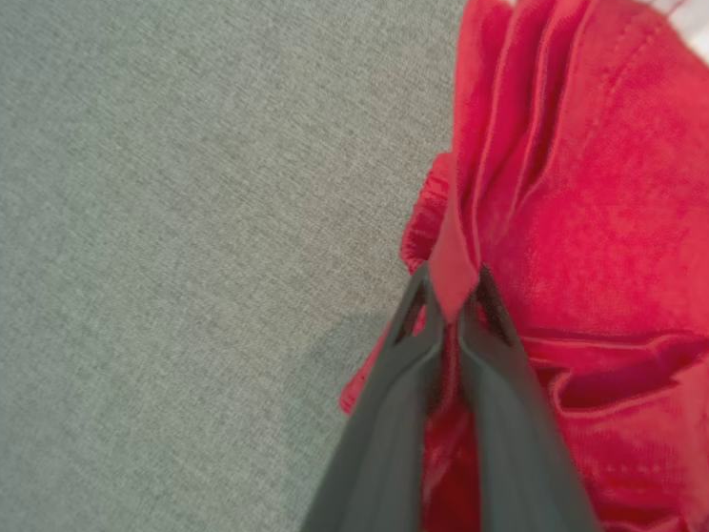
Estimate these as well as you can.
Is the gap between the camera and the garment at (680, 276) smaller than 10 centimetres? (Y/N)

N

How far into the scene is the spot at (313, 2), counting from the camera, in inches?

6.4 inches

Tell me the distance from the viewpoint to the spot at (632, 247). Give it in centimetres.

14.1 centimetres

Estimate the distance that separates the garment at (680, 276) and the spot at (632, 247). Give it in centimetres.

1.8 centimetres

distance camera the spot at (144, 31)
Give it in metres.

0.177 metres

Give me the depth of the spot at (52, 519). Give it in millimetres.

202 millimetres

